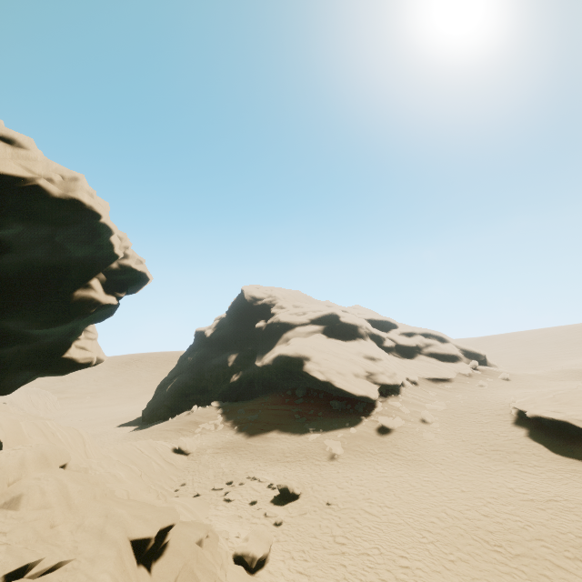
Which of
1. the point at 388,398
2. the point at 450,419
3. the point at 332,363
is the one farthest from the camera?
the point at 332,363

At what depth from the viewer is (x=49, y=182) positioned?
7.22 m

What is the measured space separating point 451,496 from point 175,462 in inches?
817

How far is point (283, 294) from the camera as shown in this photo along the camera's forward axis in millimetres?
54656

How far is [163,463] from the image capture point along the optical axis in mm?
23406

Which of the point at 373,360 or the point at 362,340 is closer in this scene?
the point at 373,360

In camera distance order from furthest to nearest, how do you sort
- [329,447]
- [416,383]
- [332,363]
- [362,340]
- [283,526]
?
[362,340] → [416,383] → [332,363] → [329,447] → [283,526]

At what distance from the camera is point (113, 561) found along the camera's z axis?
540cm

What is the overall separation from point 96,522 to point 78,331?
8790mm

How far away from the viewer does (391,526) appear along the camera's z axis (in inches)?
547

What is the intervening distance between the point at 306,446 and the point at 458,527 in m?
12.5

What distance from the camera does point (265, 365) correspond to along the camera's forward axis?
3681 cm

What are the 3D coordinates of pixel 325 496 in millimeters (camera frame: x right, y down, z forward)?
(1998, 12066, 17047)

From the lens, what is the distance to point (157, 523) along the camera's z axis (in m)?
6.79

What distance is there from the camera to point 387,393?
102ft

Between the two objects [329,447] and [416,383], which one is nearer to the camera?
[329,447]

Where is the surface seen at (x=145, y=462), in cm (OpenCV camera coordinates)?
(-1119, 1314, 2231)

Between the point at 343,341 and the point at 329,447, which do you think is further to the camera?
the point at 343,341

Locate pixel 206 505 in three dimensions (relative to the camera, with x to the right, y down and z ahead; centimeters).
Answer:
(-497, 1265, 1719)

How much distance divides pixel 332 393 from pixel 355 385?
10.8 ft

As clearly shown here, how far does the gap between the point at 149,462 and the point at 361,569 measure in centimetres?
1783

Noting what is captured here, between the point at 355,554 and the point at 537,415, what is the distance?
1832 centimetres

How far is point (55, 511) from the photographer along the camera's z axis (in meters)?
6.71
